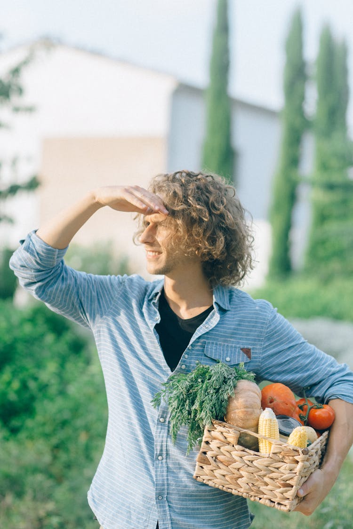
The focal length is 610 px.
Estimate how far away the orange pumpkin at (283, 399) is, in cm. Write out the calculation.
Endpoints: (261, 402), (296, 402)
Actual size ≈ 12.9 cm
Size in the image = 296 - 261 = 35 px
Distance from the camera = focal length × actual size / size in the image = 610 × 12.9 / 35 = 224.8 cm
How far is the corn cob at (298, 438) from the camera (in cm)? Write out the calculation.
Endpoints: (301, 426), (301, 448)
Actual size ≈ 7.3 cm
Size in the image = 448 - 426 = 22 px
Distance from the camera = focal length × actual size / size in the image = 610 × 7.3 / 22 = 202.4 cm
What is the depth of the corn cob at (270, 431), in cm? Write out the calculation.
Endpoints: (268, 407), (268, 454)
Actual size ≈ 15.4 cm
Size in the image = 454 - 407 = 47 px
Distance from the camera = focal length × actual size / size in the image = 610 × 15.4 / 47 = 199.9 cm
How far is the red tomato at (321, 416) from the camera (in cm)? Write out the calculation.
Endpoints: (307, 417), (334, 417)
Actual size ≈ 10.3 cm
Size in the image = 334 - 307 = 27 px
Distance from the camera = focal length × actual size / size in the image = 610 × 10.3 / 27 = 232.7 cm
